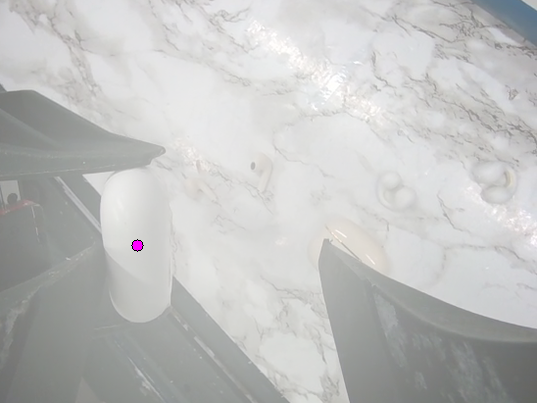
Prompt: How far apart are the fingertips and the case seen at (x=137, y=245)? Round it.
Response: 3 centimetres

